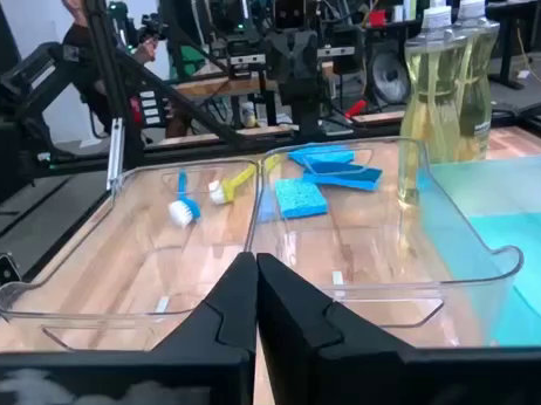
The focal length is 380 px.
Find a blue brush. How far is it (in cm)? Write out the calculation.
Pixel: (317, 153)
Edges: (291, 158), (352, 152)
Span in pixels = sqrt((352 - 291)^2 + (158 - 152)^2) = 61 px
True span: about 10.6 cm
Distance from the camera = focal length * true span / span in pixels = 380 * 10.6 / 61 = 66.0 cm
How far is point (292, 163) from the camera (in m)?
0.69
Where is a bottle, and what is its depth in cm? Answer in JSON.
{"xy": [471, 25], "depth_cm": 42.7}
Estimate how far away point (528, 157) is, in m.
0.41
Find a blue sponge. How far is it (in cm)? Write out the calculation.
Pixel: (302, 203)
Edges: (277, 200), (321, 195)
Span in pixels = sqrt((321 - 277)^2 + (200 - 195)^2) = 44 px
True span: about 6.2 cm
Distance from the camera = focal length * true span / span in pixels = 380 * 6.2 / 44 = 53.5 cm
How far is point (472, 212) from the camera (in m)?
0.44
